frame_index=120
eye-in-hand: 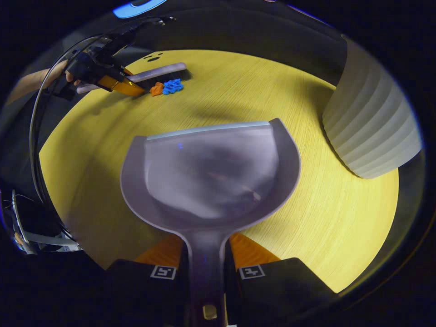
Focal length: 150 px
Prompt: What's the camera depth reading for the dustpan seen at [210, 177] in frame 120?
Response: 6.8 in or so.

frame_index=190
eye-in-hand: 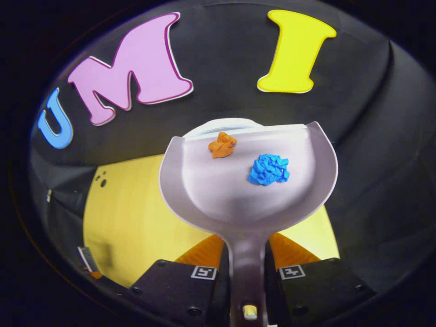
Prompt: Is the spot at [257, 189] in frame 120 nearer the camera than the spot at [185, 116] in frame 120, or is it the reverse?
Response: Pretty sure it's the spot at [257, 189] in frame 120.

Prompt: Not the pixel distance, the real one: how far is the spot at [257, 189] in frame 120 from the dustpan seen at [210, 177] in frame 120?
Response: That's roughly 2.3 in.

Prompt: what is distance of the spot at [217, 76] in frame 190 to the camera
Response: It's about 10.5 in away.

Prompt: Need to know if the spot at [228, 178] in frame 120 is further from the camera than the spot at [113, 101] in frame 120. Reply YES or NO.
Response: NO

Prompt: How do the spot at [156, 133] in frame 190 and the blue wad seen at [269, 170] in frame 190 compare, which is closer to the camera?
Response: Looks like the blue wad seen at [269, 170] in frame 190.

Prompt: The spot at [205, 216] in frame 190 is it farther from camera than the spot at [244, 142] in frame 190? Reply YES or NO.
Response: NO

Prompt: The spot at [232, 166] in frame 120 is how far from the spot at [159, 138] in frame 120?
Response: The distance is about 4.4 in.

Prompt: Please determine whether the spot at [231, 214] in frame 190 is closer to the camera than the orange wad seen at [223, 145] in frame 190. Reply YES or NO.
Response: YES

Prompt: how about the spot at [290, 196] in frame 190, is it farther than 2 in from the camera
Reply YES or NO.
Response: YES

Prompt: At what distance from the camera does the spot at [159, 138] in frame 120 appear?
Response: I'd estimate 7.5 in.

